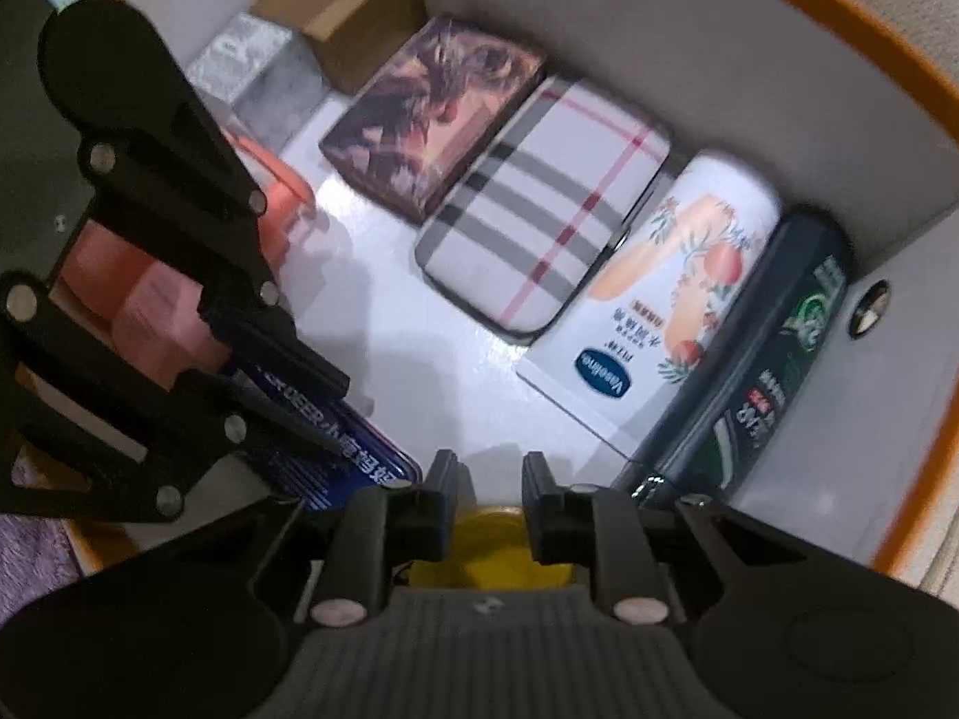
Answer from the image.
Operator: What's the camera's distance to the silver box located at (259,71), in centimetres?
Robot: 19
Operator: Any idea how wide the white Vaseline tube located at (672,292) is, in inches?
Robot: 2
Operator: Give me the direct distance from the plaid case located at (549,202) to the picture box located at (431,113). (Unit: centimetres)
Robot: 6
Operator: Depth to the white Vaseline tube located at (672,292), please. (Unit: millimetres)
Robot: 176
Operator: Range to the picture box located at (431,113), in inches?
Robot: 8
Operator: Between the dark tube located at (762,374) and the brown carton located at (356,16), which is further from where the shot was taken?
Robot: brown carton
